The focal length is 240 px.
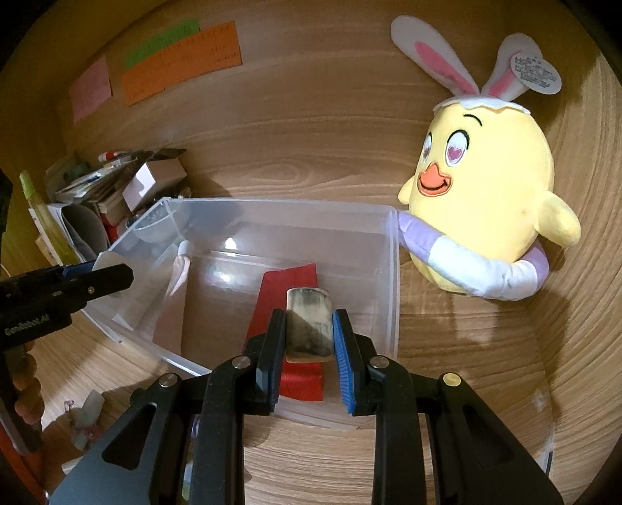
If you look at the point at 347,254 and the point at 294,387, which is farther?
the point at 347,254

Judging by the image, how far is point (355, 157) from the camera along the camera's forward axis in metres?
0.263

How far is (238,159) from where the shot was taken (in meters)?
0.288

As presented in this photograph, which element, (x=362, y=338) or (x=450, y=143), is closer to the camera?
(x=362, y=338)

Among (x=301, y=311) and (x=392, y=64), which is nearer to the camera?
(x=301, y=311)

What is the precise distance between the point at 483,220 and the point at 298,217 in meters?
0.154

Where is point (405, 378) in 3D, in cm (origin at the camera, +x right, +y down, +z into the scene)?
(3.2, 3.8, 6.5)

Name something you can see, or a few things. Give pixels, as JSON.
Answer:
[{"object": "red flat case", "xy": [286, 285]}, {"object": "clear plastic bin", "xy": [391, 272]}, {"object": "white cylindrical roll", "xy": [103, 264]}]

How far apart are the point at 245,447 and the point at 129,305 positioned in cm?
18.2

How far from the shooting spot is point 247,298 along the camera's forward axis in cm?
22.3

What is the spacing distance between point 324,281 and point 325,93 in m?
0.203

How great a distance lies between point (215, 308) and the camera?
0.712 ft

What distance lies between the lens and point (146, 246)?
22.7 cm

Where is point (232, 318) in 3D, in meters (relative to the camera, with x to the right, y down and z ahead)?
(-0.067, 0.054, 0.207)

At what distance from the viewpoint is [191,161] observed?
11.70 inches

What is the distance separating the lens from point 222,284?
240mm

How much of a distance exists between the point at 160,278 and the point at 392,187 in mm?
301

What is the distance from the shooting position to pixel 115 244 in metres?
0.186
